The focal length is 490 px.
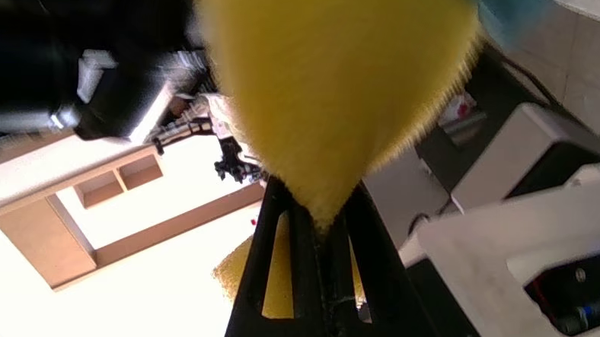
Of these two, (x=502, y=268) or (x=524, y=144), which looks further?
(x=524, y=144)

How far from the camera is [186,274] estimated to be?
172.64 inches

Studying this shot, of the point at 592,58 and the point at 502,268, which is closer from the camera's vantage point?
the point at 502,268

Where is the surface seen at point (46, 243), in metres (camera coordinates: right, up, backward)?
(-2.269, -0.667, -4.179)

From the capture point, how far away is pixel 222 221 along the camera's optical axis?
471.7 cm

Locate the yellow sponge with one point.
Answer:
[333, 53]

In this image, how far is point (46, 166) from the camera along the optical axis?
392.3cm

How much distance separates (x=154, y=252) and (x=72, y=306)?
86.0 centimetres

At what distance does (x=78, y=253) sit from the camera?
14.210 ft

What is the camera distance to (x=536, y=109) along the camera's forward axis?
0.486 metres

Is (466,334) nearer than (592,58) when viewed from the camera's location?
Yes

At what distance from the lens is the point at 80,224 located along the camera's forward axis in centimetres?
447.2

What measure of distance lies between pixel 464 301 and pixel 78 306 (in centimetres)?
457.6

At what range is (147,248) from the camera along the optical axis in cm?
454.0

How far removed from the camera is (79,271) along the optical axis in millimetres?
4406

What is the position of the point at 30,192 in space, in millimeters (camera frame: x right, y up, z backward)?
(-2281, -203, -3949)

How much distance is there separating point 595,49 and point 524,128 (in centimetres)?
116.0

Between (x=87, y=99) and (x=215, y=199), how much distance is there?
476.7 cm
